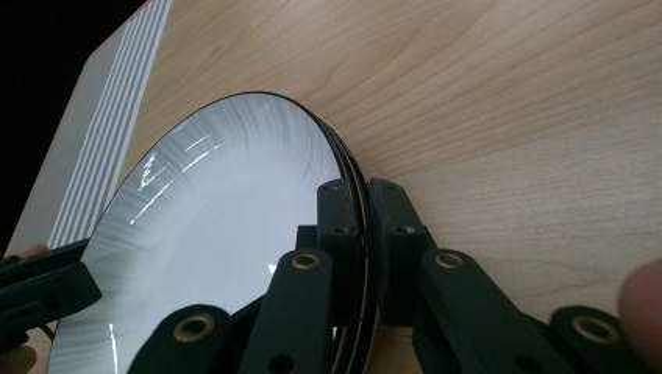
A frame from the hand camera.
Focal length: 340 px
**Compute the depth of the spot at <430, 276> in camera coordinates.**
I'd say 6.6 cm.

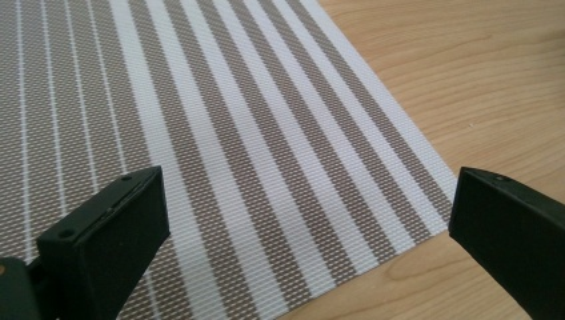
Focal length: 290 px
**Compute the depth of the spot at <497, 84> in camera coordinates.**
I'd say 21.6 cm.

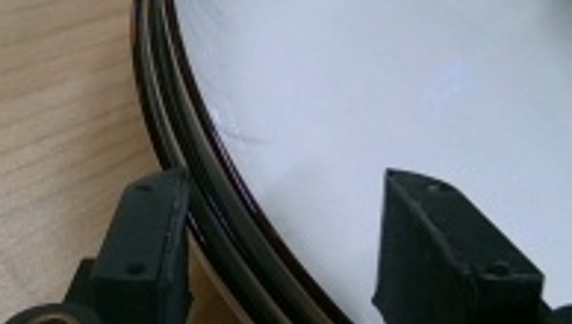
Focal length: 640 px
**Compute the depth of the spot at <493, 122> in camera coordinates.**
I'd say 19.7 cm.

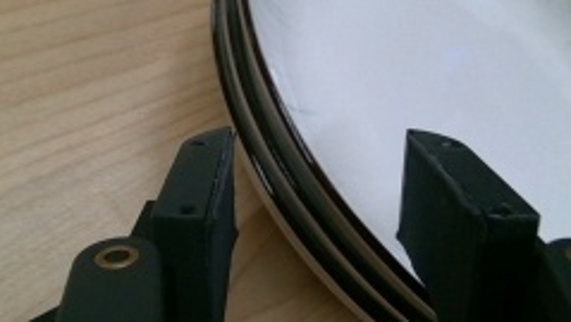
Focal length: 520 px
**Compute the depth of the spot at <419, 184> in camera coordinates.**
I'd say 9.2 cm.

